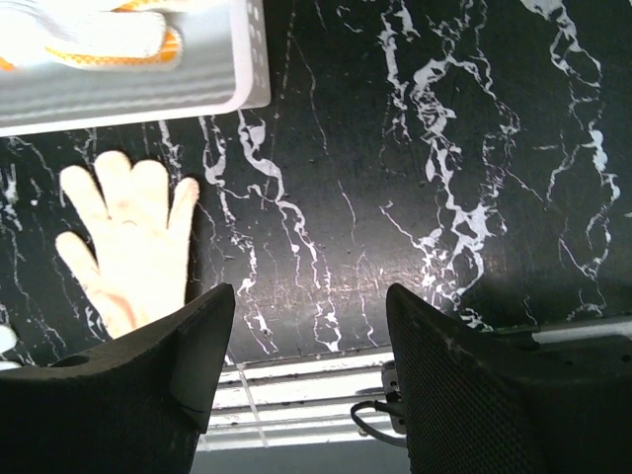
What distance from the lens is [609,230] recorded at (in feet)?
0.93

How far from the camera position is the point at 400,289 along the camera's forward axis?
5.26 inches

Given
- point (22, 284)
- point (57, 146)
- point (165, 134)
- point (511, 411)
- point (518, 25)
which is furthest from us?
point (22, 284)

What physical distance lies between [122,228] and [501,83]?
327 millimetres

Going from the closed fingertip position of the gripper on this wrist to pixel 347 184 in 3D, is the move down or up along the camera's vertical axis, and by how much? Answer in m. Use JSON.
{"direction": "up", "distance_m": 0.065}

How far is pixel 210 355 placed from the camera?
11.5 cm

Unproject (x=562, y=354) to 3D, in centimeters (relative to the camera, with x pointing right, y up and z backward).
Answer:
(19.6, -9.0, -30.5)

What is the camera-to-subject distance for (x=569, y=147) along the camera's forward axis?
0.27 m

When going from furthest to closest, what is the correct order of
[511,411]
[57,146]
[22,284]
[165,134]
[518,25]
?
1. [22,284]
2. [57,146]
3. [165,134]
4. [518,25]
5. [511,411]

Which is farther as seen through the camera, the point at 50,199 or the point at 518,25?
the point at 50,199

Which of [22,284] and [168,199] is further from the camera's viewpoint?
[22,284]

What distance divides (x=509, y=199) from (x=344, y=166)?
0.13 meters

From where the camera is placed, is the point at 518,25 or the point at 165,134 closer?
the point at 518,25

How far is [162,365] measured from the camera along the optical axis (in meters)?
0.08

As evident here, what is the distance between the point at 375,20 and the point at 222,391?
13.96 inches

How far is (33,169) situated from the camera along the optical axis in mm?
356

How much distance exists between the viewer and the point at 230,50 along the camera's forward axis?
0.949ft

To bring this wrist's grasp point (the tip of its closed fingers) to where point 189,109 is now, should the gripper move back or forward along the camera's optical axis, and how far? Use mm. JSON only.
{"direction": "forward", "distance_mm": 77}

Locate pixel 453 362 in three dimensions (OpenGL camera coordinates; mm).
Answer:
(28, -25, -78)

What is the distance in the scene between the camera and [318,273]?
1.091ft

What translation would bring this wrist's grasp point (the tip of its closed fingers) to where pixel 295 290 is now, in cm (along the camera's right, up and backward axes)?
(-1.6, -2.4, -19.2)

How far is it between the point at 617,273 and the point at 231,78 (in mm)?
328

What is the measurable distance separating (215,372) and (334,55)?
0.804ft

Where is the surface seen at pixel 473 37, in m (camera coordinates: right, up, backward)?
(0.108, 0.141, -0.264)

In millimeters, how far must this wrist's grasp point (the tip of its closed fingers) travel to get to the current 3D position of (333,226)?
173

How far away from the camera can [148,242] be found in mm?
343

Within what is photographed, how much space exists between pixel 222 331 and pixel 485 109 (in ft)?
0.80
